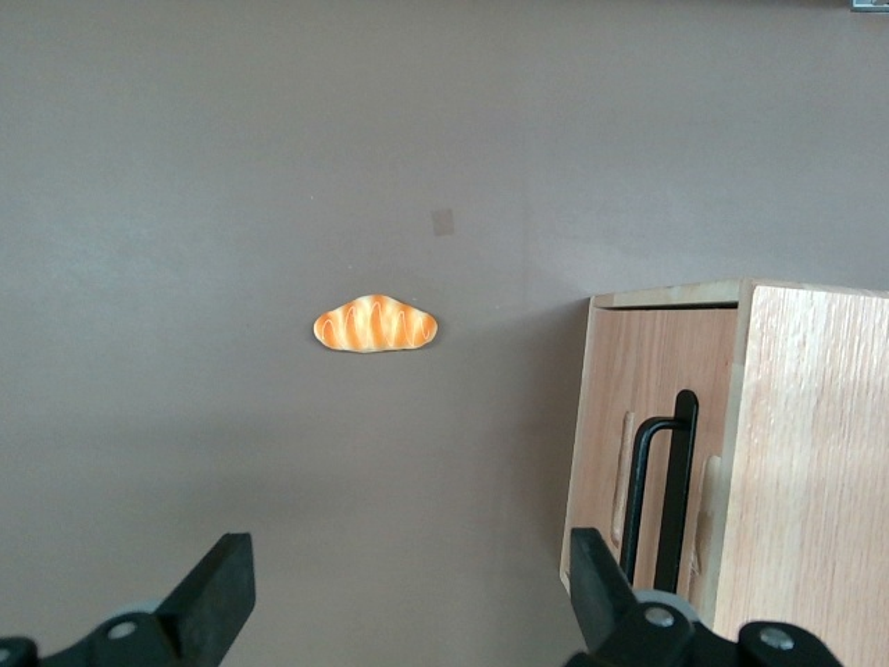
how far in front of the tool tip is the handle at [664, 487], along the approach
~22.7 centimetres

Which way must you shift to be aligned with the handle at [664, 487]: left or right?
Right

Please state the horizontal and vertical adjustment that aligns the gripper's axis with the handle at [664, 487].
17.6 centimetres to the right / 9.6 centimetres down

